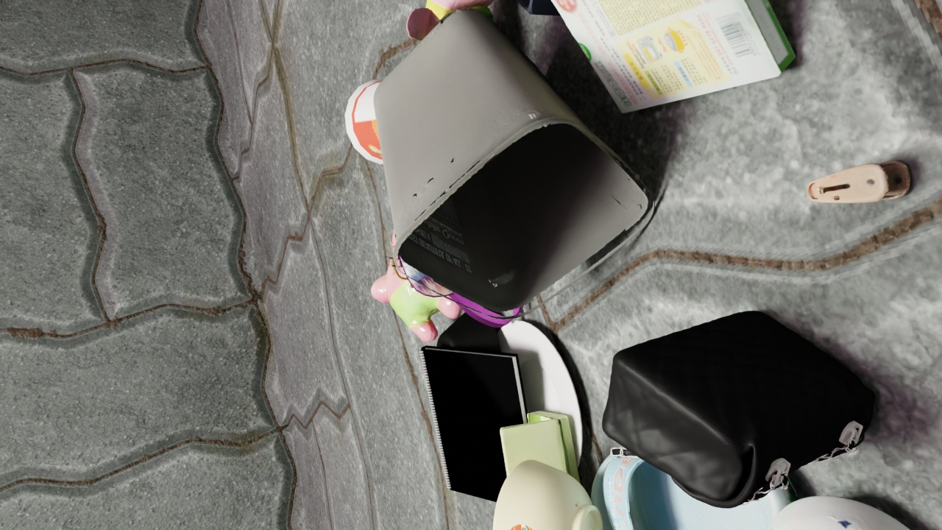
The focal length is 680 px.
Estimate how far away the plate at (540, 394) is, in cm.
83.7
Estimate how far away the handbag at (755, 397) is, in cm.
46.6
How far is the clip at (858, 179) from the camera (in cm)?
42.9
